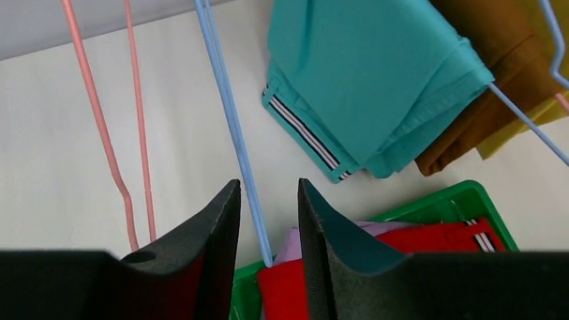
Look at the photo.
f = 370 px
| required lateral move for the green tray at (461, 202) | right |
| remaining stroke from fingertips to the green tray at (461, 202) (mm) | 175 |
